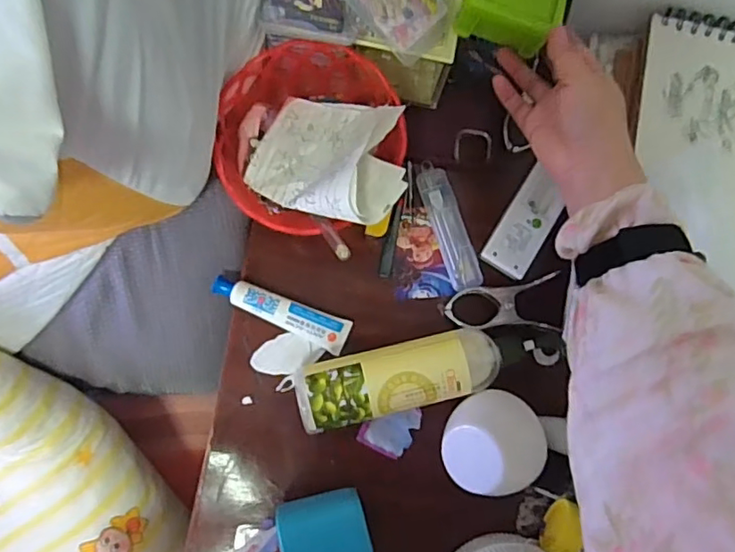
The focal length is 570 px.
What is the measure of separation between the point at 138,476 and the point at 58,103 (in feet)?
1.589

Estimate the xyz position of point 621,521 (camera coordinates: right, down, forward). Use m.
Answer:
(0.135, 0.130, 0.297)

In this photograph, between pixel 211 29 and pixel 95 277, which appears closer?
pixel 211 29

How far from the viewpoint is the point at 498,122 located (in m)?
0.556

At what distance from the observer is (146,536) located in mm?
627

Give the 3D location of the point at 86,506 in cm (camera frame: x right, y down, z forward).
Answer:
(-28.7, 23.7, 61.0)

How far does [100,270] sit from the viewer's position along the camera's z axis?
1.684ft

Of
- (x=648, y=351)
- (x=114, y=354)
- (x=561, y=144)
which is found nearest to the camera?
(x=648, y=351)

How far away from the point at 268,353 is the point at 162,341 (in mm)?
127

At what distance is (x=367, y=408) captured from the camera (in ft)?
1.602

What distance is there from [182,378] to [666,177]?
53.2 cm

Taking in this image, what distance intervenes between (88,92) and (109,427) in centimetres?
45.5

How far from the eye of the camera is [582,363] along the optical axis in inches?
13.29

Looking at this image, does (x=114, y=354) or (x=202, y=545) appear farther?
(x=114, y=354)

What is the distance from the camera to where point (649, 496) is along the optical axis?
0.295 metres

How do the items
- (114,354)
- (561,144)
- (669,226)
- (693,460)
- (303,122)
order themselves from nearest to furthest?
(693,460)
(669,226)
(561,144)
(303,122)
(114,354)

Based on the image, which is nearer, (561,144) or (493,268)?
(561,144)

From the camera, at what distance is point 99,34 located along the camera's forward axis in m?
0.266

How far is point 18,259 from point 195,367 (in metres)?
0.209

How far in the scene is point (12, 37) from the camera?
235mm

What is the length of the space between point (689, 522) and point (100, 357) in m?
0.545

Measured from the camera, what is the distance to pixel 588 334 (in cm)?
34.2

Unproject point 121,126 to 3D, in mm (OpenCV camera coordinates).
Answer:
(-132, -81, 319)
